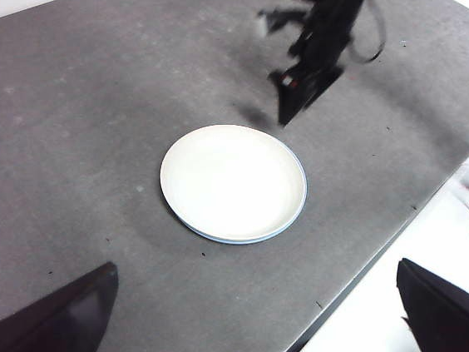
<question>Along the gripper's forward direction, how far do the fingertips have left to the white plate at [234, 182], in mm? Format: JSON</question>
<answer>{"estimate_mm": 417}</answer>
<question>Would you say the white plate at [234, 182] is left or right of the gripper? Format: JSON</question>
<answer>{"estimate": "left"}</answer>
